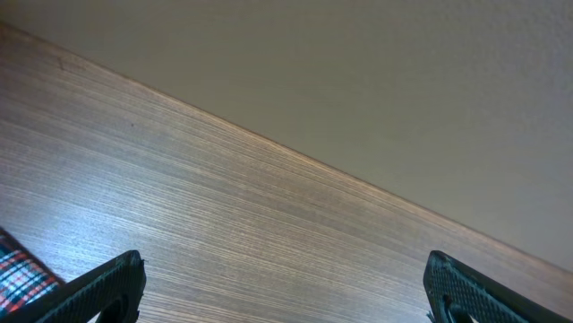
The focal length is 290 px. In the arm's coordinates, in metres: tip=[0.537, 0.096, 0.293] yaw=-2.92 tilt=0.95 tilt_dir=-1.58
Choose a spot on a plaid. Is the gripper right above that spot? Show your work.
Plaid: pixel (18, 274)
Spot straight below the gripper: (206, 293)
Gap right in the picture ≈ -0.188 m
Gap up in the picture ≈ 0.012 m
Picture right, in the arm's axes = (cos(yaw), sin(yaw)) = (cos(-2.92), sin(-2.92)) = (-0.976, -0.220)
Picture up, in the arm's axes = (-sin(yaw), cos(yaw)) = (0.220, -0.976)
Move = gap right * picture right + gap up * picture up = -0.188 * (-0.976, -0.220) + 0.012 * (0.220, -0.976) = (0.186, 0.030) m
New position = tip + move = (0.537, 0.096) + (0.186, 0.030) = (0.723, 0.126) m
Distance to move = sqrt(0.186^2 + 0.030^2) = 0.188 m
Lined up (within 0.02 m)? 0.188 >= 0.02, so no
